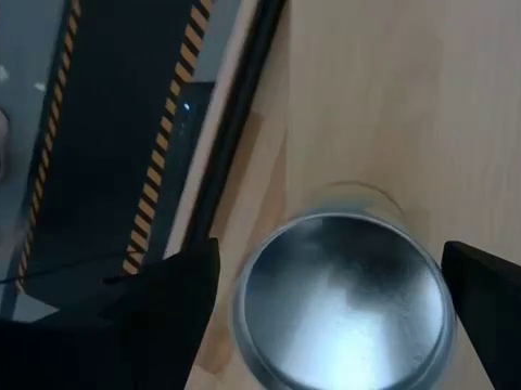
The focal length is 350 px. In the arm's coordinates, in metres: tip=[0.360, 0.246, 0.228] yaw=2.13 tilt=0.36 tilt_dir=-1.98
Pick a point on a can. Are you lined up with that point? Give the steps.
Can: at (340, 291)
Where the gripper would land: (339, 259)
Gap right in the image ≈ 0.001 m
Gap up in the image ≈ -0.008 m
Image right, in the arm's axes = (cos(yaw), sin(yaw)) = (cos(2.13), sin(2.13)) = (-0.531, 0.848)
Image up, in the arm's axes = (-sin(yaw), cos(yaw)) = (-0.848, -0.531)
Move = gap right · image right + gap up · image up = 0.001 · (-0.531, 0.848) + (-0.008) · (-0.848, -0.531) = (0.006, 0.005) m
Goal = tip + move = (0.360, 0.246) + (0.006, 0.005) = (0.366, 0.251) m
Length of the move = √(0.006² + 0.005²) = 0.008 m
Lined up (within 0.02 m)? 0.008 < 0.02, so yes
